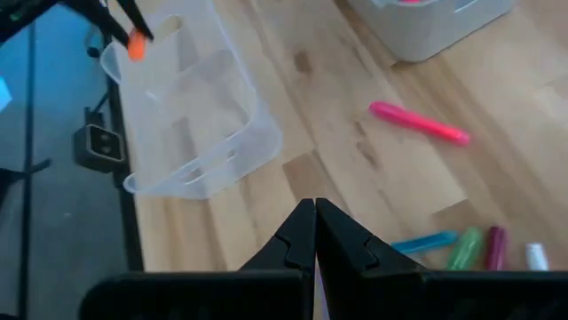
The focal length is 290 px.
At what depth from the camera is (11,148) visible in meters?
1.995

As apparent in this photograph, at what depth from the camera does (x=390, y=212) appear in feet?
0.814

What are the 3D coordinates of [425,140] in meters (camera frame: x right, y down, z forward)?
(0.123, -0.019, 0.256)

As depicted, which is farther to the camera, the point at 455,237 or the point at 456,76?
the point at 456,76

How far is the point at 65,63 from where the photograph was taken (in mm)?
2106

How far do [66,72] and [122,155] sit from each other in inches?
90.51

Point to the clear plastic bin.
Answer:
(191, 124)

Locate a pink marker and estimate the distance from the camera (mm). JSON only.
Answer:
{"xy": [419, 123], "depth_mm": 254}

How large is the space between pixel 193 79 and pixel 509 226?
0.367 meters

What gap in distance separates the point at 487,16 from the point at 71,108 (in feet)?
7.643

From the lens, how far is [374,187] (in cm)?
25.9

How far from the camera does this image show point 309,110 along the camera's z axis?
0.305 metres

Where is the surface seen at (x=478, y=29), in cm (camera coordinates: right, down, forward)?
(18.1, -12.5, 27.1)

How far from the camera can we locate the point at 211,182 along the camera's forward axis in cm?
28.3

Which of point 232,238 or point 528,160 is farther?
point 232,238

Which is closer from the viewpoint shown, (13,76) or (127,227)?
(127,227)

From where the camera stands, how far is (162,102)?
381 millimetres

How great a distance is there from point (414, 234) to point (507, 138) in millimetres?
109

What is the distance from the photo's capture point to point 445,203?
0.236 meters
